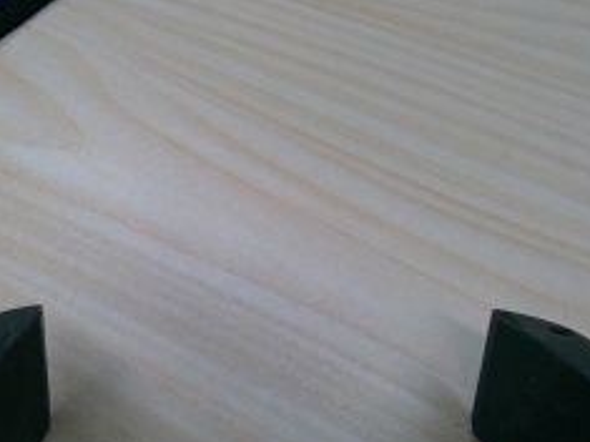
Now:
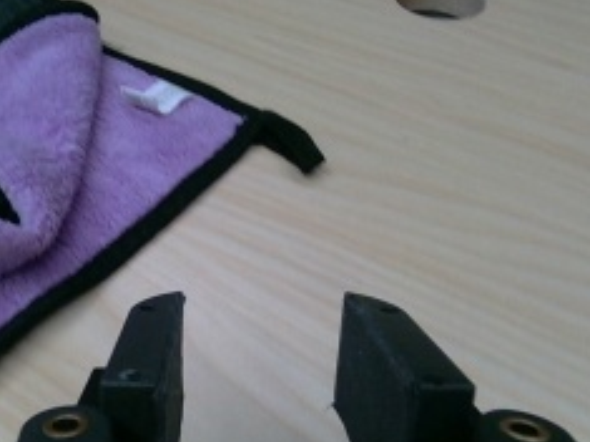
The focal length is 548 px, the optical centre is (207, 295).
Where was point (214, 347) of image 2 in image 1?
[133, 100]
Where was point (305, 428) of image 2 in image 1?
[241, 173]
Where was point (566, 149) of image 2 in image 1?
out of view
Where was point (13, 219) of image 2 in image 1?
out of view
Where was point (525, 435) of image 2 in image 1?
on the gripper
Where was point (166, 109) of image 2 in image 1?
out of view
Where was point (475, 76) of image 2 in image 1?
out of view
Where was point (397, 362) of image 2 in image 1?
on the gripper
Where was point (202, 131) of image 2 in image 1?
out of view
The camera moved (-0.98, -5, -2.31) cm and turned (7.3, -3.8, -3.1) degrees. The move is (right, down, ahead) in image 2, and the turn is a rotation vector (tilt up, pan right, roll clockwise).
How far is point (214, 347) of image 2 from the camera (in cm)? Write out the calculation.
Same point in image 1: (133, 100)
Lens distortion: small
Corrected for the turn = (133, 100) rotated by (-7.3, 3.8, 3.1) degrees = (180, 174)
Shift in y = 174 - 347 = -173 px
Pixels from centre = 174 - 295 = -121 px
Depth = (focal length · move down - pixels from centre · move ahead) / shift = (548 · (-5) - (-121) · (-2.31)) / (-173) = (-2740 - 279.51) / (-173) = -3019.51 / (-173) = 17.5 cm
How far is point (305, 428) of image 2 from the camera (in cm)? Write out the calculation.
Same point in image 1: (241, 173)
Lens distortion: small
Corrected for the turn = (241, 173) rotated by (-7.3, 3.8, 3.1) degrees = (281, 247)
Shift in y = 247 - 428 = -181 px
Pixels from centre = 247 - 295 = -48 px
Depth = (focal length · move down - pixels from centre · move ahead) / shift = (548 · (-5) - (-48) · (-2.31)) / (-181) = (-2740 - 110.88) / (-181) = -2850.88 / (-181) = 15.8 cm
